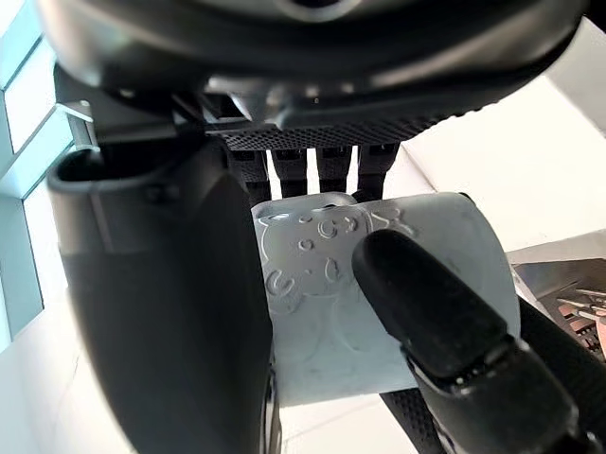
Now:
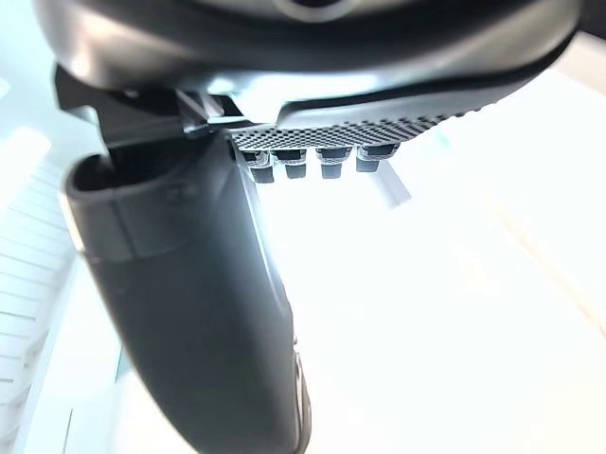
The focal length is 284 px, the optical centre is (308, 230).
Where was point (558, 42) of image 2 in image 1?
on the gripper
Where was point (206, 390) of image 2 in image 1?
on the gripper
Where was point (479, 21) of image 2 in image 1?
on the gripper
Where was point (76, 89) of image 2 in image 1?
on the gripper
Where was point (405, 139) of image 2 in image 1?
on the gripper
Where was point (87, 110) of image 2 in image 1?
on the gripper
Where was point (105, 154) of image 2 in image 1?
on the gripper
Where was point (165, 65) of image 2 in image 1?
on the gripper
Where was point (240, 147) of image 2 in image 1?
on the gripper
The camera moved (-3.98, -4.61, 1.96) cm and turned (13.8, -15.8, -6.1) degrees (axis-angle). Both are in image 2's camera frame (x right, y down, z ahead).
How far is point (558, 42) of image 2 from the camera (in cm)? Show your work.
Same point in image 1: it moves with the camera, so can't triangulate
Depth ~ 4.3 cm
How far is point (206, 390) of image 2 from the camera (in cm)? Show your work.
Same point in image 1: it moves with the camera, so can't triangulate
Depth ~ 6.1 cm
